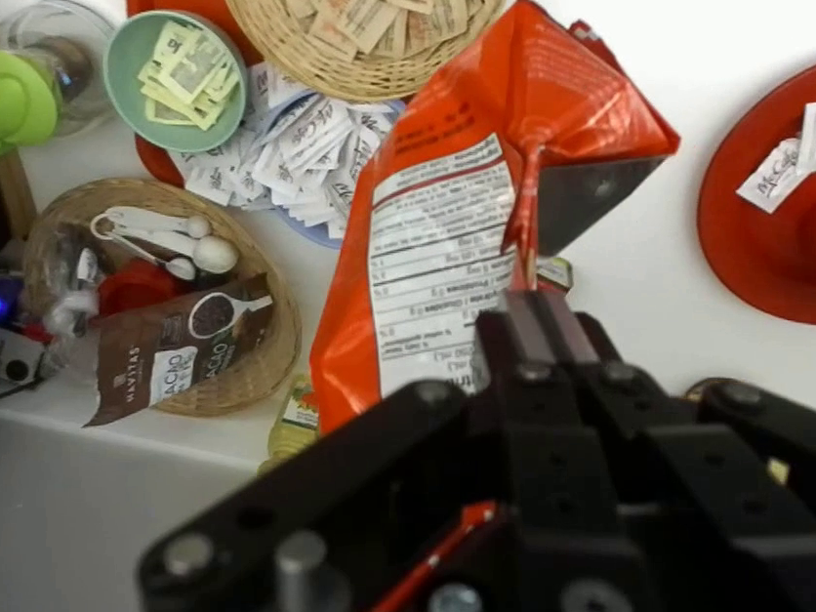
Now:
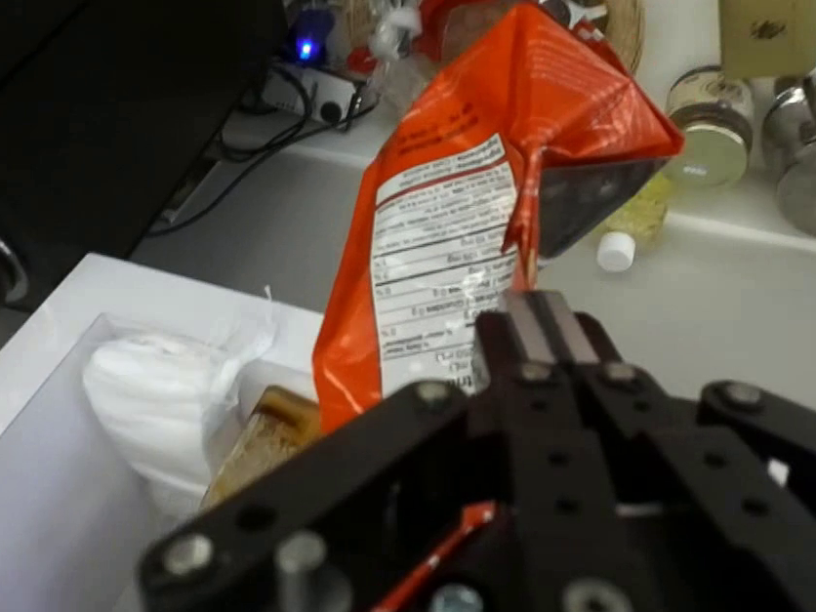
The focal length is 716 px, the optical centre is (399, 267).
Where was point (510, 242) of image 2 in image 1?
moved
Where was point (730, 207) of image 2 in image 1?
hidden
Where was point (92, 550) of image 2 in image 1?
out of view
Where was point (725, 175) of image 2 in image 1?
hidden
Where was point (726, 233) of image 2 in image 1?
hidden
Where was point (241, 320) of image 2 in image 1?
out of view
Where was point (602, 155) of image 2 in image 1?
moved
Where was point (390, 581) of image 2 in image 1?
on the gripper
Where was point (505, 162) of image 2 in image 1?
moved
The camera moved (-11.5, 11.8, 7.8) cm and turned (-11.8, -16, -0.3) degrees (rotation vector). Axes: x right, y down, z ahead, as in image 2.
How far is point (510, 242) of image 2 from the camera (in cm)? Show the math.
In image 1: it moved, so can't triangulate
Depth by eye ≈ 18.4 cm
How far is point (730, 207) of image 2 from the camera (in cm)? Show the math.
In image 1: hidden, so can't triangulate
Depth by eye ≈ 70.4 cm
